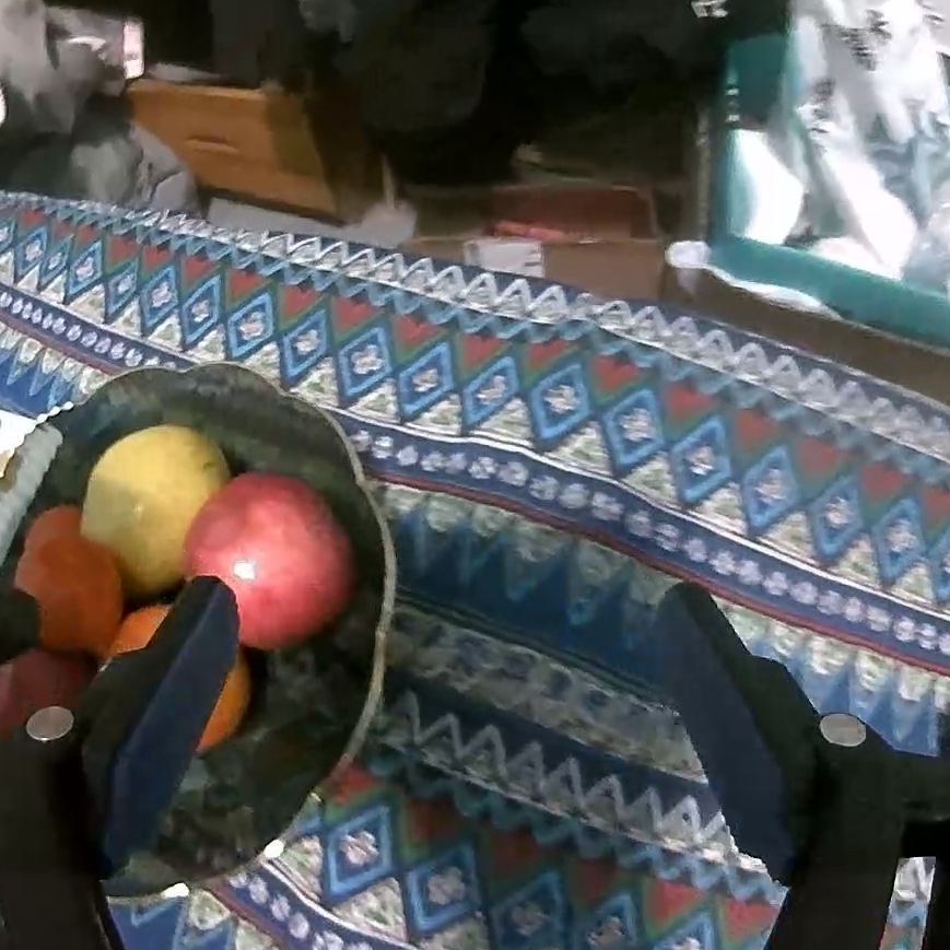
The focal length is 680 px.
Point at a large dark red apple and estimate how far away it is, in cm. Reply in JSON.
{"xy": [268, 537], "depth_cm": 22.9}
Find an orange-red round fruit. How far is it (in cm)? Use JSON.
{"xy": [68, 576], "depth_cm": 22.7}
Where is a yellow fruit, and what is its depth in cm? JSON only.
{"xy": [147, 487], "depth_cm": 26.5}
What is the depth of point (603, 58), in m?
0.487
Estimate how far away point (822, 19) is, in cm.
32.4
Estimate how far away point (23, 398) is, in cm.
37.3
